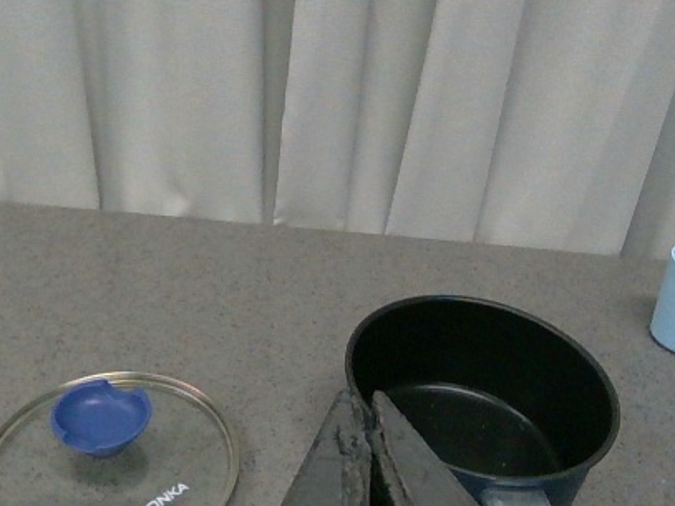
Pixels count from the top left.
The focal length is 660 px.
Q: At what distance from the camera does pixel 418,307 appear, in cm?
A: 47.7
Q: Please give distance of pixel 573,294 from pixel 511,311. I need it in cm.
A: 23.3
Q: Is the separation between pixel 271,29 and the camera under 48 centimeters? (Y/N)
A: N.
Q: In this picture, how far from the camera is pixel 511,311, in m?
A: 0.477
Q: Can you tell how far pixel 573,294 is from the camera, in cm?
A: 68.1
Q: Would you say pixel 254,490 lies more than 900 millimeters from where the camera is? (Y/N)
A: N.
